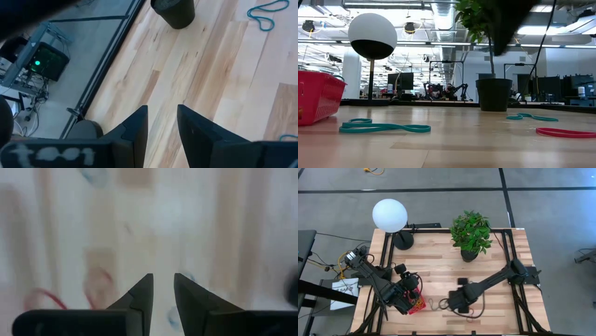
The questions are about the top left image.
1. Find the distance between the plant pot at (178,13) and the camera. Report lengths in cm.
40.2 centimeters
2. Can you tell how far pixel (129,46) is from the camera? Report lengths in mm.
561 millimeters
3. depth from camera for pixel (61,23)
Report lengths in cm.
368.3 centimeters
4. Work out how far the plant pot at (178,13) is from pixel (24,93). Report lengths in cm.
355.6 centimeters
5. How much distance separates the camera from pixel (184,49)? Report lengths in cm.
42.8 centimeters
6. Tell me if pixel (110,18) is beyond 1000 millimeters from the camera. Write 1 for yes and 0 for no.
1
